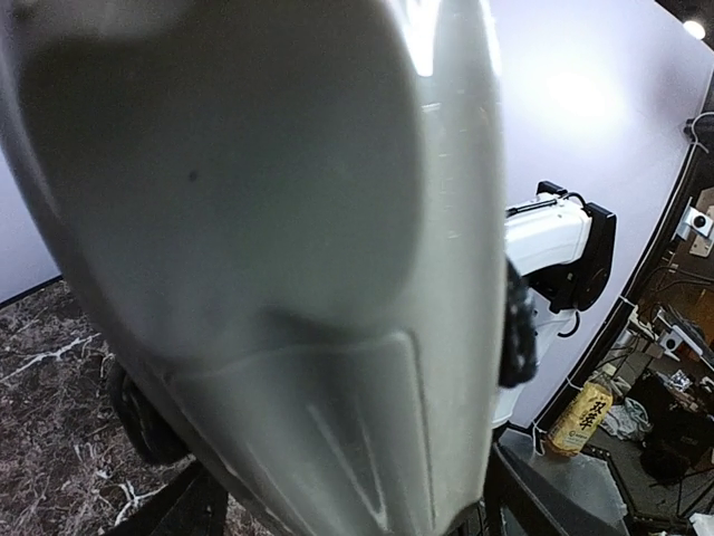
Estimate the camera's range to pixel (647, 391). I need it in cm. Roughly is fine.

262

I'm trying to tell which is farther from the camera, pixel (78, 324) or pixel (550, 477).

pixel (550, 477)

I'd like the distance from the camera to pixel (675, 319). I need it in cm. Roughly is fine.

60

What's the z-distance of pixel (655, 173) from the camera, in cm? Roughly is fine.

55

